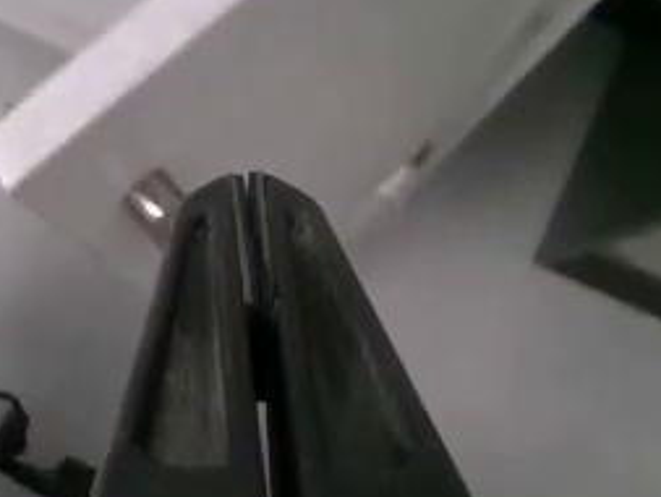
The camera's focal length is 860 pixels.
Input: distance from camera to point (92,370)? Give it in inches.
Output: 37.4
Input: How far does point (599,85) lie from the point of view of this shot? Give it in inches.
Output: 40.5
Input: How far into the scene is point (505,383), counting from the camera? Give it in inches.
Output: 38.8
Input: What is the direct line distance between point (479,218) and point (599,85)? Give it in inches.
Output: 8.0
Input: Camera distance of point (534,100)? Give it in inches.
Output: 40.4
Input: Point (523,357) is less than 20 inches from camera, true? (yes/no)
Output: No.
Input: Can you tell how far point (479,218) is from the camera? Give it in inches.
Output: 39.5
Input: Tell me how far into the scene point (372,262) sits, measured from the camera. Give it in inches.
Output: 38.6
